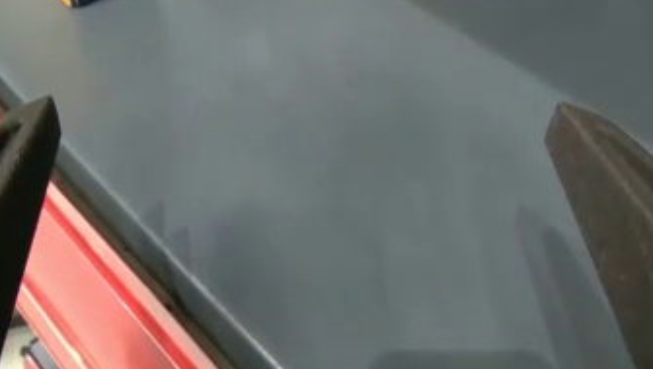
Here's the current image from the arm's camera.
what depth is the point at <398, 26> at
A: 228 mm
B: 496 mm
A
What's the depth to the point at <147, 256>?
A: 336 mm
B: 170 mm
B
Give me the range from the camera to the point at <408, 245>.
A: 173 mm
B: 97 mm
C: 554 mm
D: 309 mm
A
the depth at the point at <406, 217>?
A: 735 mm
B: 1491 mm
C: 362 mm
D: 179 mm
D
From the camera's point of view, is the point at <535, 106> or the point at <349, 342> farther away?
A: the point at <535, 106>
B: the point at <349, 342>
A
